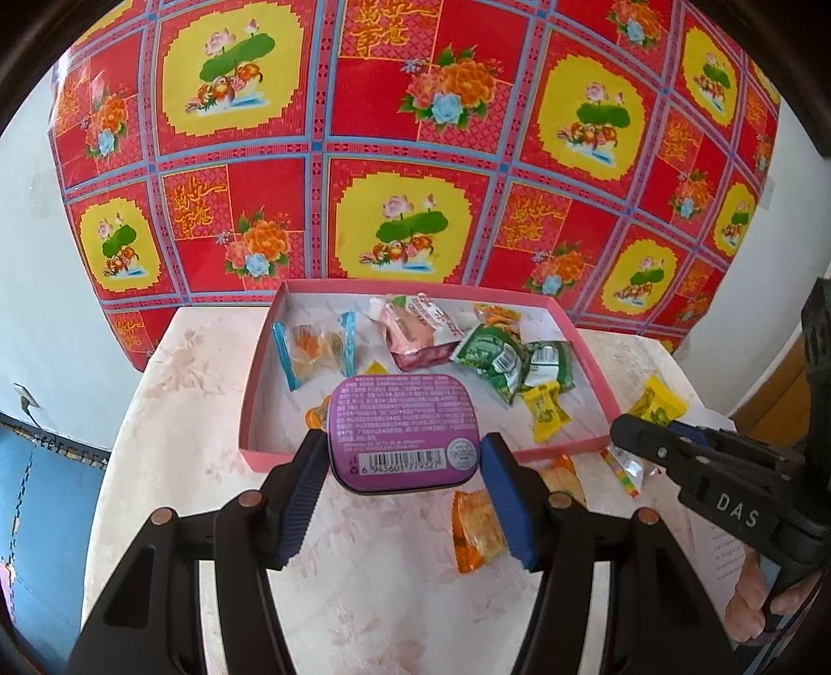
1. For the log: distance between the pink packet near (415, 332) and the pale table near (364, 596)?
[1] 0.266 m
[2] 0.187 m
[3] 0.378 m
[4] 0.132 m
2
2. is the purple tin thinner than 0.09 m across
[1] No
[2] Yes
2
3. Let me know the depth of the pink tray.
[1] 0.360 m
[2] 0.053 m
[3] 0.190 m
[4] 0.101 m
3
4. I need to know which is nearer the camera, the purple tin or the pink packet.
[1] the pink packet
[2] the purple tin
2
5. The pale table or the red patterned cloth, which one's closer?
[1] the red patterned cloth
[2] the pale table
2
